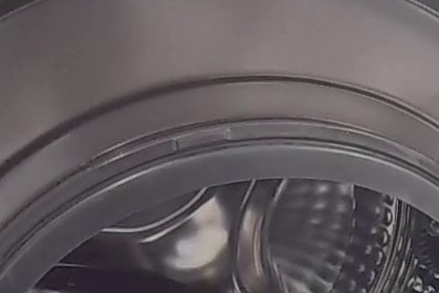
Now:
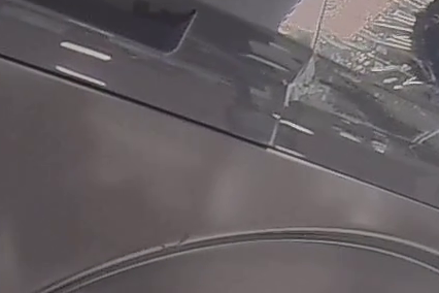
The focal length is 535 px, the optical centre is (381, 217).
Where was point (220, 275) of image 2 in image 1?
out of view
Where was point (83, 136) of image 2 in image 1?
out of view
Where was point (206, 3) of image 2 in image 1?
out of view
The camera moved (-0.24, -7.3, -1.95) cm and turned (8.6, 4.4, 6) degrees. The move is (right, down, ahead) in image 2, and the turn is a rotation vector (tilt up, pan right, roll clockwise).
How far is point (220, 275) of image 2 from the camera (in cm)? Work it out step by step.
In image 1: out of view, so can't triangulate
Estimated depth ~ 21.1 cm
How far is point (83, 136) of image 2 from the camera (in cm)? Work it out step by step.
In image 1: out of view, so can't triangulate
Estimated depth ~ 17.2 cm
